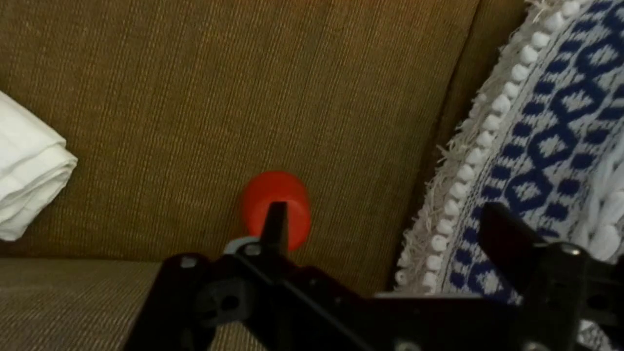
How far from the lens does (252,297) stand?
4.60 inches

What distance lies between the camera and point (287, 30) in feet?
1.253

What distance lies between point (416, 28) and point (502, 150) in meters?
0.173

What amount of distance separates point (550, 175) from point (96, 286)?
400 mm

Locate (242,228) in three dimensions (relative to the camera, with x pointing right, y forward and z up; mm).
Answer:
(-82, 409, -60)

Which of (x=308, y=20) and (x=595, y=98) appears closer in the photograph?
(x=595, y=98)

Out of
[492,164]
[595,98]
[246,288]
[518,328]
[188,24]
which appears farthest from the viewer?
[188,24]

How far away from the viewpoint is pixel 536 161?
0.306m

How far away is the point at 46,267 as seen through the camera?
35.0 centimetres

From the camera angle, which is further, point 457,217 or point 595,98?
point 457,217

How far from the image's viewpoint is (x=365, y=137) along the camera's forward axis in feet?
1.366

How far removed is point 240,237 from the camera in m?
0.411

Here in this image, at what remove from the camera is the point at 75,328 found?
0.267m

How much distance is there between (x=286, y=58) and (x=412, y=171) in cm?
20.0

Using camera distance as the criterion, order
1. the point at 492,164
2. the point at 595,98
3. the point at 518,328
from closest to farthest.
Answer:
the point at 518,328
the point at 595,98
the point at 492,164

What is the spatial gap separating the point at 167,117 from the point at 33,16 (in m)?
0.155

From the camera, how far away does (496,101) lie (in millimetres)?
353

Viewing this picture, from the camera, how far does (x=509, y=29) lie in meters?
0.429

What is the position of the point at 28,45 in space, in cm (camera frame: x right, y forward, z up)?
(-28.1, 35.3, 12.9)

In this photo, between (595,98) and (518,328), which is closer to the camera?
(518,328)

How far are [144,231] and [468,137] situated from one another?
365mm

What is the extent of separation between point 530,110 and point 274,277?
32.3 cm

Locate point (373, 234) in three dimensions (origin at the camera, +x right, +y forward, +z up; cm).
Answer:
(7.2, 43.9, -7.1)
